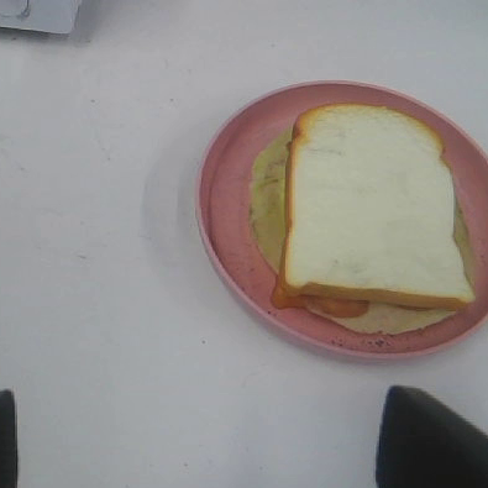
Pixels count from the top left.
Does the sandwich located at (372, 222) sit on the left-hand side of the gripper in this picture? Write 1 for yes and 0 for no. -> 0
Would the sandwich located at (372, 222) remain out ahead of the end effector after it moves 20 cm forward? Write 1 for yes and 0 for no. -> 1
